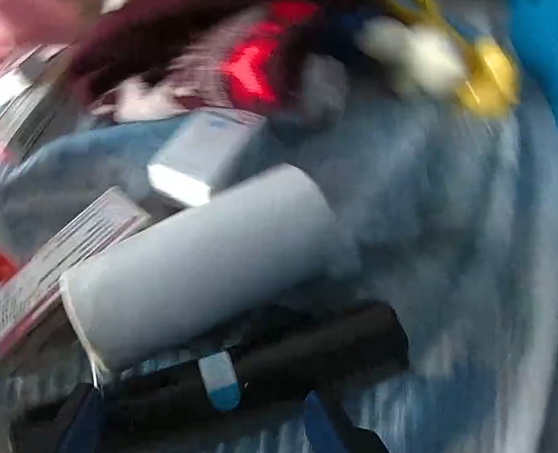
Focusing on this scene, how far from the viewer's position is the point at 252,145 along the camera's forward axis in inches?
6.71

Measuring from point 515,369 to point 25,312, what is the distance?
0.233m

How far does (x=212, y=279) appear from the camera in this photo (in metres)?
0.129

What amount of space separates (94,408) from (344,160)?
0.574 feet

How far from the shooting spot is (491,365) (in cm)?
16.6

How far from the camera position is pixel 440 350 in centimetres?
16.7

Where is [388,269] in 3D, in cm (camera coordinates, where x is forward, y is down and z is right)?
(18.5, 1.9, 5.4)

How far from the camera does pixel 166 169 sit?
15.5 centimetres

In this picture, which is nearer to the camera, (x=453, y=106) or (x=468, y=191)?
(x=468, y=191)

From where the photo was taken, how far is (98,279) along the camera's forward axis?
120 mm

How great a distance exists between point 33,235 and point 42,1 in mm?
178

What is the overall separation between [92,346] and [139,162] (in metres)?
0.119

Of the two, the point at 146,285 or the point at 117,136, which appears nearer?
the point at 146,285

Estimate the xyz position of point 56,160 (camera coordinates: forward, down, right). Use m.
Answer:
(0.202, -0.043, -0.128)

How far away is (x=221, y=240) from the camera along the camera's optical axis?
0.133 meters

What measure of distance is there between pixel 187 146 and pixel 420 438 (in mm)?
162

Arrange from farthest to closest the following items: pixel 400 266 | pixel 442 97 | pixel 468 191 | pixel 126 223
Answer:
pixel 442 97 → pixel 468 191 → pixel 400 266 → pixel 126 223

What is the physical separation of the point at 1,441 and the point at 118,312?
10.1 cm

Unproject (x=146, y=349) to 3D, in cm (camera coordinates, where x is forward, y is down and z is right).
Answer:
(12.4, 4.2, -4.5)

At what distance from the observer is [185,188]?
15.6cm

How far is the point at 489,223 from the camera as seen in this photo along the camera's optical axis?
0.206m

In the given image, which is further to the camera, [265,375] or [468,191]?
[468,191]

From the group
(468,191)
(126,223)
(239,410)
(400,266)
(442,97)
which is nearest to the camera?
(239,410)
